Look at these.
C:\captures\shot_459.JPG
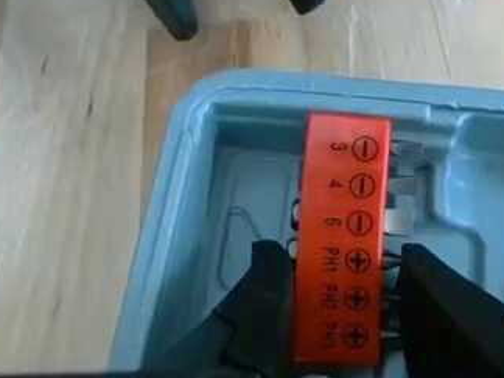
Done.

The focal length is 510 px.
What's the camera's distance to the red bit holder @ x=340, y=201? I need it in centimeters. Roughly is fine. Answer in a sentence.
The red bit holder @ x=340, y=201 sits 11 centimetres from the camera.
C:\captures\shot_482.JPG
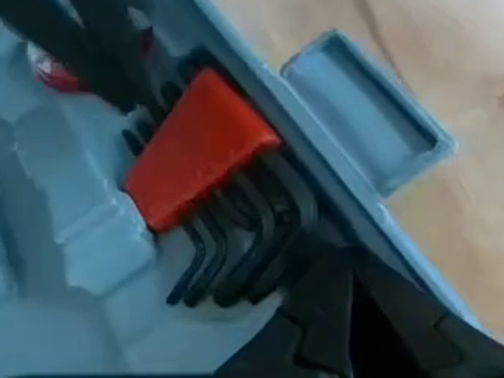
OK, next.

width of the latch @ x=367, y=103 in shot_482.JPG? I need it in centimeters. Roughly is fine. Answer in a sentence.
Side to side, the width of the latch @ x=367, y=103 in shot_482.JPG is about 2 centimetres.
